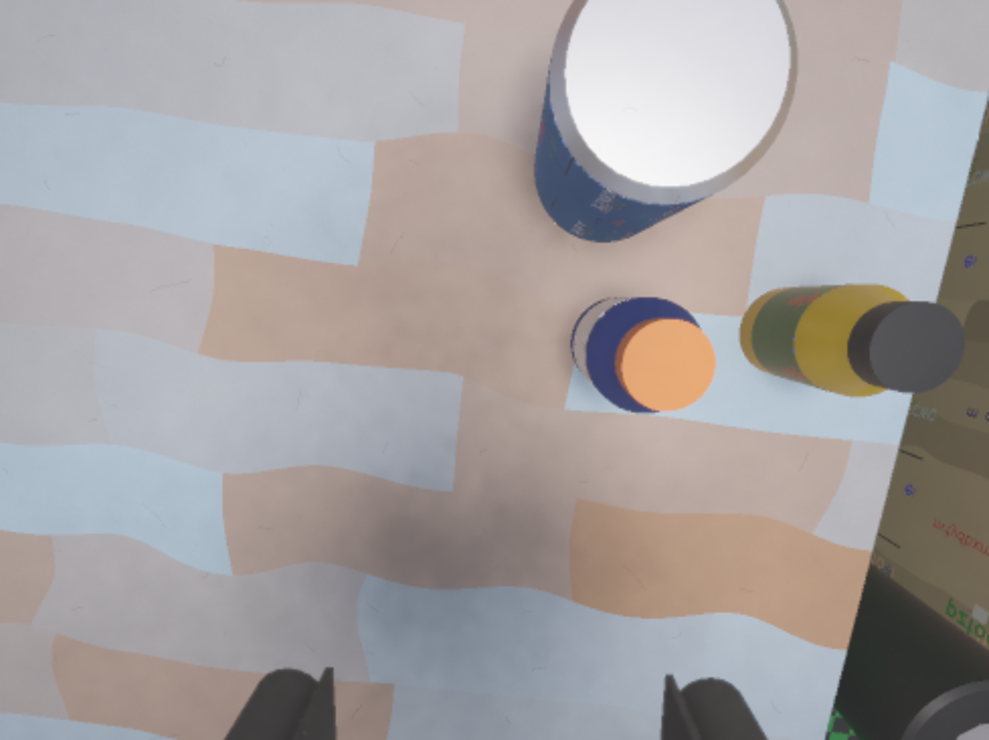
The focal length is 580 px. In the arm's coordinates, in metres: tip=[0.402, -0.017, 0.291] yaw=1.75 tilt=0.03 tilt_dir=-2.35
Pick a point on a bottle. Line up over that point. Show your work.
Bottle: at (646, 354)
Spot straight below the gripper: (507, 436)
Offset right in the picture ≈ 0.045 m
Offset up in the picture ≈ 0.052 m
Picture right, in the arm's axes = (cos(yaw), sin(yaw)) = (cos(1.75), sin(1.75)) = (-0.178, 0.984)
Picture up, in the arm's axes = (-sin(yaw), cos(yaw)) = (-0.984, -0.178)
Move = offset right * picture right + offset up * picture up = 0.045 * (-0.178, 0.984) + 0.052 * (-0.984, -0.178) = (-0.059, 0.035) m
Target = tip + move = (0.402, -0.017) + (-0.059, 0.035) = (0.343, 0.018) m
Length of the move = sqrt((-0.059)^2 + 0.035^2) = 0.069 m
Lined up to begin with (within 0.02 m)? 0.069 >= 0.02, so no
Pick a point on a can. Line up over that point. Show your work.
Can: at (662, 87)
Spot straight below the gripper: (507, 436)
Offset right in the picture ≈ 0.041 m
Offset up in the picture ≈ 0.124 m
Picture right, in the arm's axes = (cos(yaw), sin(yaw)) = (cos(1.75), sin(1.75)) = (-0.178, 0.984)
Picture up, in the arm's axes = (-sin(yaw), cos(yaw)) = (-0.984, -0.178)
Move = offset right * picture right + offset up * picture up = 0.041 * (-0.178, 0.984) + 0.124 * (-0.984, -0.178) = (-0.129, 0.018) m
Target = tip + move = (0.402, -0.017) + (-0.129, 0.018) = (0.273, 0.001) m
Length of the move = sqrt((-0.129)^2 + 0.018^2) = 0.130 m
Lined up to begin with (within 0.02 m)? 0.130 >= 0.02, so no
